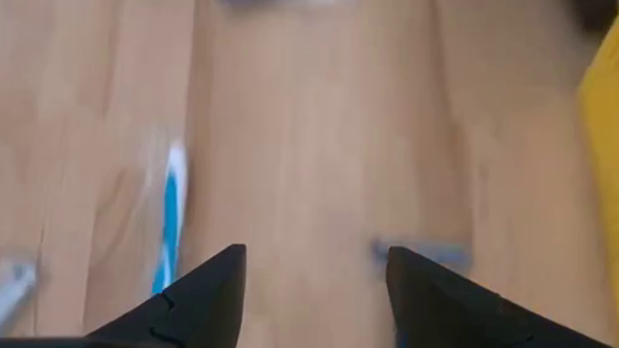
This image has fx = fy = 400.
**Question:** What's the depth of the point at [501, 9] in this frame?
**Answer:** 21.9cm

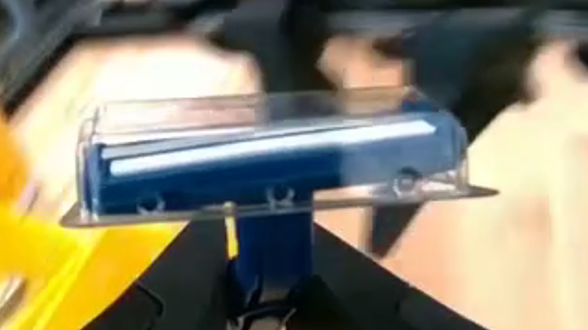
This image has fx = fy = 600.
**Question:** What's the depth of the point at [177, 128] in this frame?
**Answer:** 7.3cm

